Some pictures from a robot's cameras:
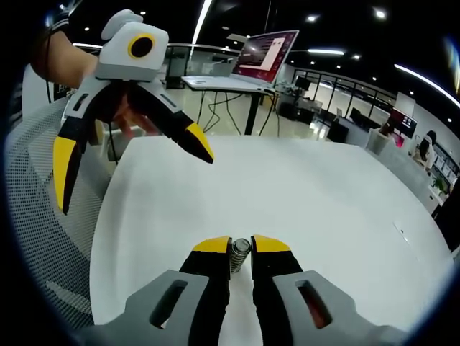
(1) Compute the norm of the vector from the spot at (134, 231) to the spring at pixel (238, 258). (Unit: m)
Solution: 0.134 m or so.
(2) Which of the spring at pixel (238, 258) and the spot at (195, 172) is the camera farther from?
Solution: The spot at (195, 172), by depth.
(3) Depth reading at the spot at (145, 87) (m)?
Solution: Looks like 0.134 m.
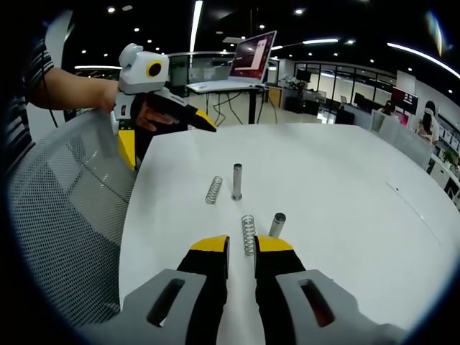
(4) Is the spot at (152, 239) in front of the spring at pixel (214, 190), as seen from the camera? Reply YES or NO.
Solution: YES
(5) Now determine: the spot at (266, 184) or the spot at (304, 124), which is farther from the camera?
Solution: The farther one is the spot at (304, 124).
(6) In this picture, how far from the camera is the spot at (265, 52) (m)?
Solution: Approximately 0.457 m.
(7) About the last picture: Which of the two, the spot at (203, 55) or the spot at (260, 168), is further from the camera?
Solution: I think the spot at (203, 55).
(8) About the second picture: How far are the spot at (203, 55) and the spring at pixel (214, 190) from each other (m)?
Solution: My estimate is 6.070 m.
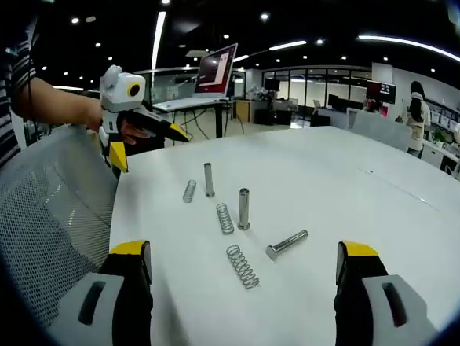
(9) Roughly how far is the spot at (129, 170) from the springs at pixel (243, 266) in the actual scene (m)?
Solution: That's roughly 0.394 m.
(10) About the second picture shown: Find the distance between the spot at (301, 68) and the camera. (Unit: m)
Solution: Close to 4.684 m.
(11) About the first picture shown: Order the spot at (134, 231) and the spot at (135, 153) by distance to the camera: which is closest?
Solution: The spot at (134, 231), by the look of it.
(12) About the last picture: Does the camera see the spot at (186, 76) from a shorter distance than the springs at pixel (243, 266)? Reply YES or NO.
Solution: NO
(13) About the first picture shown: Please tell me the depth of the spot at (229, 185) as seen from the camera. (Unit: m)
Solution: Approximately 0.255 m.
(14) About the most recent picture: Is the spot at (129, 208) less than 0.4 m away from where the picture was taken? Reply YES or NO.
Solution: YES
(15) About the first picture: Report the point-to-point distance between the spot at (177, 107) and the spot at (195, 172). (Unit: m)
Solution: Roughly 0.133 m in a straight line.
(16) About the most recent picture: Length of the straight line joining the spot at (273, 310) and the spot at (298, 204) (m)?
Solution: The distance is about 0.180 m.
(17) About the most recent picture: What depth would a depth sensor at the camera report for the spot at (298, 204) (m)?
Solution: It's 0.254 m away.
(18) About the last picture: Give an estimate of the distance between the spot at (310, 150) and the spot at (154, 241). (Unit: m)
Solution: Close to 0.511 m.
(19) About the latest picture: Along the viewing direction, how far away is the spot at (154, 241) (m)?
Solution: Approximately 0.191 m.
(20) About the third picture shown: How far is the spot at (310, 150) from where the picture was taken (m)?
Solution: It's roughly 0.505 m from the lens.
